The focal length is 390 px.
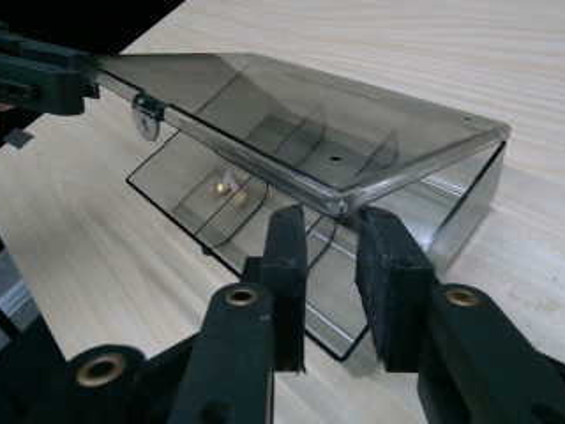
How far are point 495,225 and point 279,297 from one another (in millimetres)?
163

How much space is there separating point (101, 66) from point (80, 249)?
0.504 feet

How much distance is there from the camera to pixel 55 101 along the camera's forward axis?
0.193 m

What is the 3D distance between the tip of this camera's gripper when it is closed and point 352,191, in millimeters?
26

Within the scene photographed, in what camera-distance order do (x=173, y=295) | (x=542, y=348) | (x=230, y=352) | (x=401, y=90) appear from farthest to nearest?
(x=401, y=90)
(x=173, y=295)
(x=542, y=348)
(x=230, y=352)

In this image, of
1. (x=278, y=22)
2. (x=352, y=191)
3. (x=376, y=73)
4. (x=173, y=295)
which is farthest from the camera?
(x=278, y=22)

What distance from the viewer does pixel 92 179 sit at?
1.133ft

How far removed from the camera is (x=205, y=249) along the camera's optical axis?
194 mm

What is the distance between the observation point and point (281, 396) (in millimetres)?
184

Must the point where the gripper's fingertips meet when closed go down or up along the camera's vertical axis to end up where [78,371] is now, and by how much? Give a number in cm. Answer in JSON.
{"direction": "down", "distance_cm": 1.7}

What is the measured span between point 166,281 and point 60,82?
12.8 centimetres

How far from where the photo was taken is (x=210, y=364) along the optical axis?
55 millimetres

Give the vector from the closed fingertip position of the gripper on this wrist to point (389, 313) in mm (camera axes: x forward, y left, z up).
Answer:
(-37, -8, -14)

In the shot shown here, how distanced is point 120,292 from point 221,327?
0.221m

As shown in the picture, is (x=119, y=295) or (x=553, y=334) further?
(x=119, y=295)

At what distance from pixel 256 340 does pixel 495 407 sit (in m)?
0.033

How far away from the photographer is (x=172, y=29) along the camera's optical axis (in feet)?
1.543

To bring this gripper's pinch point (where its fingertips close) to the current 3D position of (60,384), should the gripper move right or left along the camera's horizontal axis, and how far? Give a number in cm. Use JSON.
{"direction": "left", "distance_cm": 4.4}

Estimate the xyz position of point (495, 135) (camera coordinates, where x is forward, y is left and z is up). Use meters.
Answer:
(0.166, -0.095, 0.034)

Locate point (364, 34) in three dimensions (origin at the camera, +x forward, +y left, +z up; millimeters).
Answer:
(329, -71, 154)

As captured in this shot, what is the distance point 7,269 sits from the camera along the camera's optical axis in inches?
57.59

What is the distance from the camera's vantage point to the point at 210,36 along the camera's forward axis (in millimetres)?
425

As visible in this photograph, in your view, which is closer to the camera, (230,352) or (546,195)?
(230,352)

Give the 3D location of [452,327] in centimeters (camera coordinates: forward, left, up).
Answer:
(6.1, -2.8, -1.9)

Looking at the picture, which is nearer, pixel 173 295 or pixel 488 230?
pixel 488 230

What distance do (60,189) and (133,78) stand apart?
21.3cm

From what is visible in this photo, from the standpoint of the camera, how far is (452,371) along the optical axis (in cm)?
5.9
